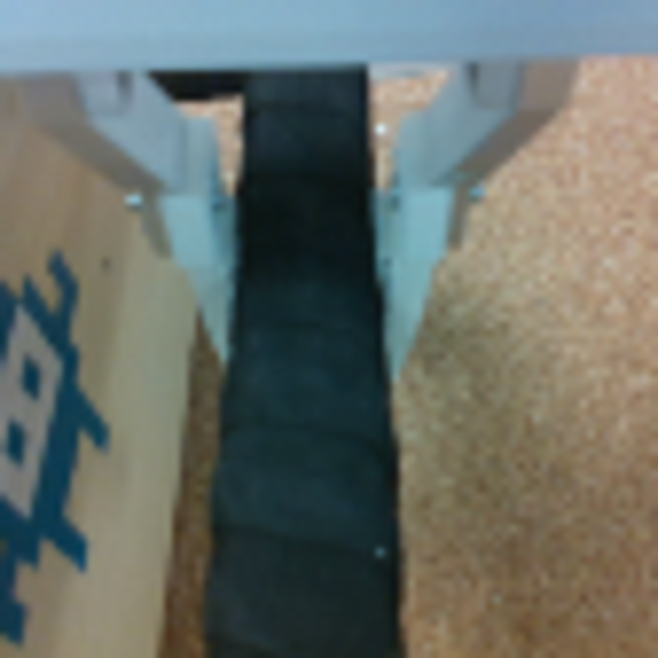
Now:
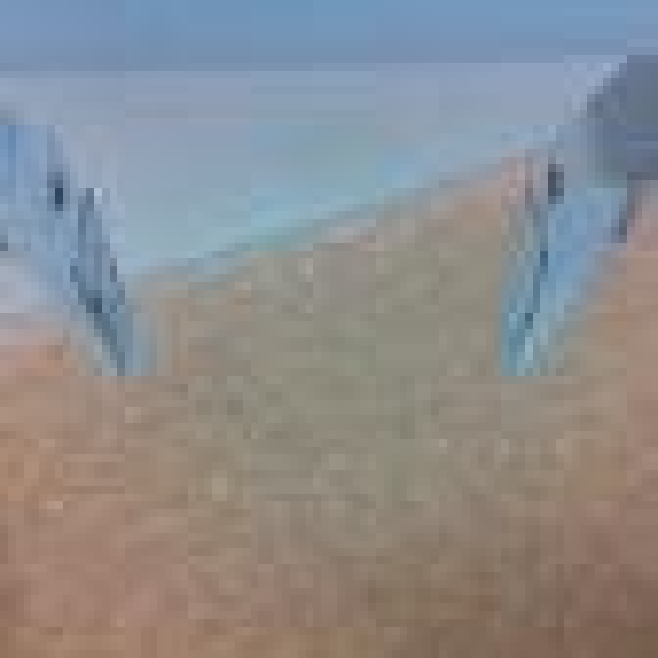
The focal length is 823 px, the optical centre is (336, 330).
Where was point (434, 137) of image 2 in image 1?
out of view
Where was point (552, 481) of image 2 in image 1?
[594, 472]
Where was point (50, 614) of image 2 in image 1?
out of view
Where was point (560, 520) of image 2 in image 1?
[582, 526]
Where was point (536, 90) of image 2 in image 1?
out of view
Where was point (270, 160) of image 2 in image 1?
out of view
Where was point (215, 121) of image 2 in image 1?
out of view
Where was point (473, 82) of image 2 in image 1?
out of view
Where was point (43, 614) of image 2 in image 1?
out of view
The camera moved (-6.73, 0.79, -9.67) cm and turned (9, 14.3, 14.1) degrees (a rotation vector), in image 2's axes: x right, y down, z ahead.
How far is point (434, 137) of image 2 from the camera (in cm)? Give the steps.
Match in image 1: out of view, so can't triangulate
Estimated depth ≈ 50.9 cm
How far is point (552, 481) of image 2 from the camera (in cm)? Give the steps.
Match in image 1: (594, 472)
Lens distortion: small
Corrected for the turn = (594, 472) rotated by (-9, -14.3, -14.1) degrees = (429, 556)
Shift in x = 429 - 552 = -123 px
Pixels from centre = 429 - 336 = 93 px
Depth = (focal length × move right - pixels from centre × move ahead) / shift = (823 × (-6.73) - 93 × (-9.67)) / (-123) = (-5538.79 - (-899.31)) / (-123) = -4639.48 / (-123) = 37.7 cm
